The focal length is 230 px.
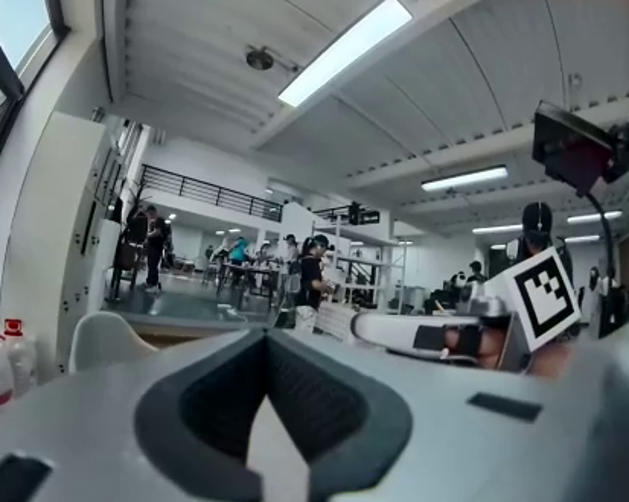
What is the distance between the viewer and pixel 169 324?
2332mm

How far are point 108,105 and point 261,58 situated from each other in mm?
2034

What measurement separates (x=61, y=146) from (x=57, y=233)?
0.56 m

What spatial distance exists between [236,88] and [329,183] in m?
2.29

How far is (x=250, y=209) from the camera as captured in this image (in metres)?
4.66

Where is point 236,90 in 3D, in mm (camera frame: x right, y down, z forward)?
(-754, -1667, 1938)

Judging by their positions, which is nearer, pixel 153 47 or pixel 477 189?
pixel 153 47

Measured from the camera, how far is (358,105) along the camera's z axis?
7.042 ft

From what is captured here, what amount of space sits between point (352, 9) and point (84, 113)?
234.7cm

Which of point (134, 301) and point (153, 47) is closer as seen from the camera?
point (153, 47)

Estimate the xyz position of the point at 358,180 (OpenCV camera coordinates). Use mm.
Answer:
(783, -1196, 3870)

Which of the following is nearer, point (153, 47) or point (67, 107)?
point (67, 107)

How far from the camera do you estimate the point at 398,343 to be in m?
0.19

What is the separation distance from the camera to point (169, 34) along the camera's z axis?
1.14m

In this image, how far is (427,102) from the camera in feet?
6.50

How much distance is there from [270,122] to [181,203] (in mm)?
2788

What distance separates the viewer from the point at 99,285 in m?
1.59

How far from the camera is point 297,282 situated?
2.42 meters

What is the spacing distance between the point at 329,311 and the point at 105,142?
260.9 cm

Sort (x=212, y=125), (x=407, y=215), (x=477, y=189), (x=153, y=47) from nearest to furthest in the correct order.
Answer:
(x=153, y=47) → (x=212, y=125) → (x=477, y=189) → (x=407, y=215)

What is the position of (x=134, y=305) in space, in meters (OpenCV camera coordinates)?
(-2.301, 0.796, 2.457)

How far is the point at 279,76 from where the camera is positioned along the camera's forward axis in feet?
5.81

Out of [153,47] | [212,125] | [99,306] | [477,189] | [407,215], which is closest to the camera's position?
[153,47]
